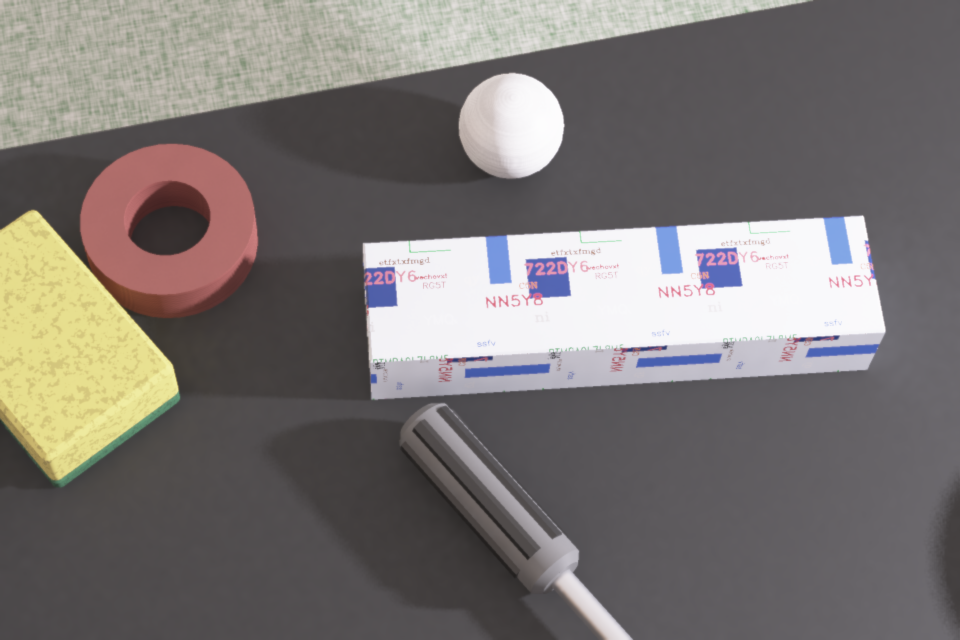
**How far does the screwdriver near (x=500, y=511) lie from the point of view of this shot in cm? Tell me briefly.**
Estimated at 68.7 cm.

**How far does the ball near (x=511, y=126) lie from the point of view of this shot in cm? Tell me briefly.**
Estimated at 74.2 cm.

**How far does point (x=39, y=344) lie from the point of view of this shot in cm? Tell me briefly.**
Estimated at 70.5 cm.

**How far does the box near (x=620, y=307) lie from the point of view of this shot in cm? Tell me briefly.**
Estimated at 71.3 cm.

